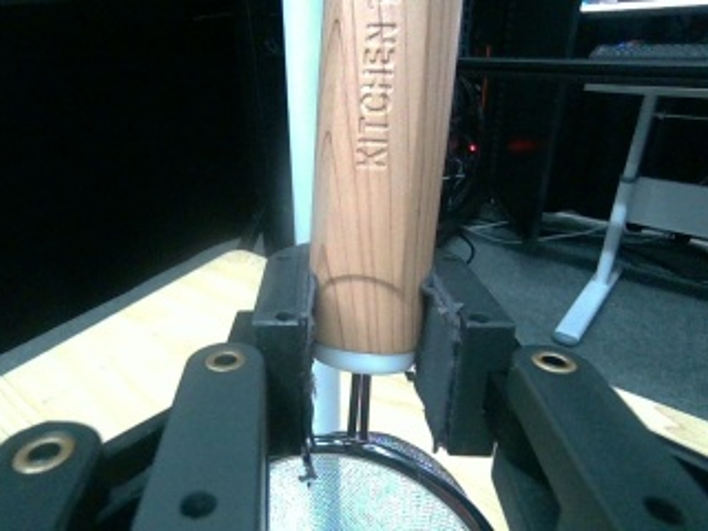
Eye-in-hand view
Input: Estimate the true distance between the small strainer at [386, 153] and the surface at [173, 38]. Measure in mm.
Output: approx. 1462 millimeters
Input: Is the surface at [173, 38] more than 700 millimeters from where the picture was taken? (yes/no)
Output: yes
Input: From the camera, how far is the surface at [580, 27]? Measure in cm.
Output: approx. 134.3 centimeters
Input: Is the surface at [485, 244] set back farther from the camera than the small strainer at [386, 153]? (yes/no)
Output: yes
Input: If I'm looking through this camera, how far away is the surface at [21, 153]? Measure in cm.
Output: approx. 111.2 centimeters
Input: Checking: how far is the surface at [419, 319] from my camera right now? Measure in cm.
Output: approx. 9.5 centimeters
